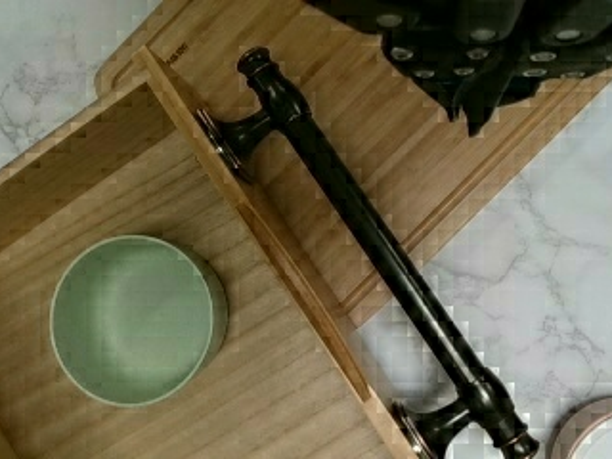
From where the camera sits, does the cutting board @ (393, 106) lie nearer than the black bar handle @ (364, 238)?
Answer:
Nope
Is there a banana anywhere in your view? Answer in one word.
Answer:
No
From the camera, how far is the pale green bowl @ (134, 320) in m?
Answer:
0.450
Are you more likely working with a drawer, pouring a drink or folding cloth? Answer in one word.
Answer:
Drawer
i need the depth for pixel (236, 140)
(in m)
Answer:
0.385
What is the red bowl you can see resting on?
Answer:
The bowl is pale green, not red, and it rests on the wooden bottom of the open drawer.
